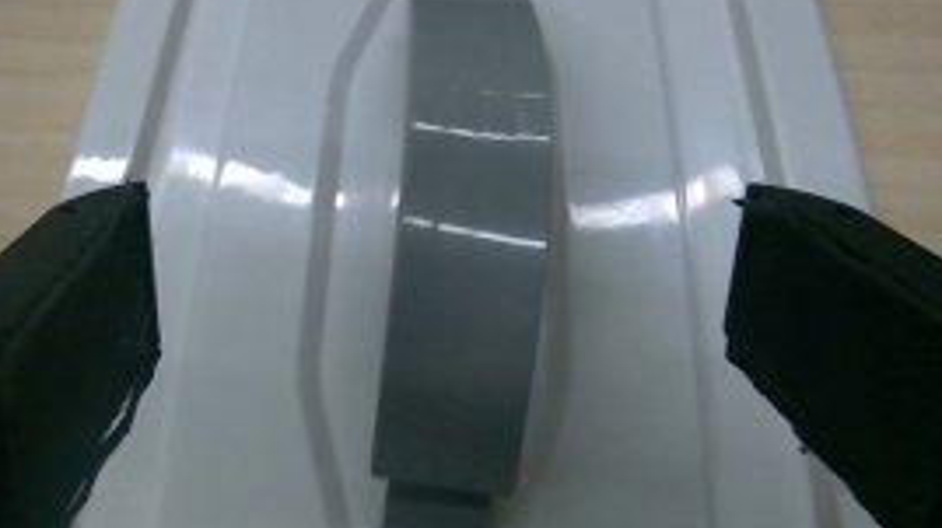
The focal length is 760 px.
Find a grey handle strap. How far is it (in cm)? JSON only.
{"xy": [474, 229], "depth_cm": 11.8}
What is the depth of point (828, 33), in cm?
17.9
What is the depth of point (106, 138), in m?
0.18
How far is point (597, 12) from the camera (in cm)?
18.4
